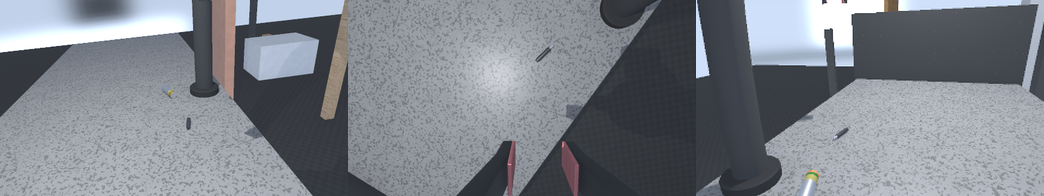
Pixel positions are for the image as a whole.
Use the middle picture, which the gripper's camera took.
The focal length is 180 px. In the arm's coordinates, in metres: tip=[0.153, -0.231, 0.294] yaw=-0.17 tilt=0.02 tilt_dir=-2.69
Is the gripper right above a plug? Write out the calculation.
Plug: pixel (544, 53)
Spot straight below the gripper: (532, 100)
Offset right in the image ≈ 0.025 m
Offset up in the image ≈ 0.109 m
Image right, in the arm's axes = (cos(yaw), sin(yaw)) = (cos(-0.17), sin(-0.17)) = (0.986, -0.169)
Image up, in the arm's axes = (-sin(yaw), cos(yaw)) = (0.169, 0.986)
Move = offset right · image right + offset up · image up = 0.025 · (0.986, -0.169) + 0.109 · (0.169, 0.986) = (0.043, 0.103) m
Goal = tip + move = (0.153, -0.231) + (0.043, 0.103) = (0.196, -0.128) m
Distance to move = √(0.043² + 0.103²) = 0.112 m
Lined up (within 0.02 m)? 0.112 ≥ 0.02, so no
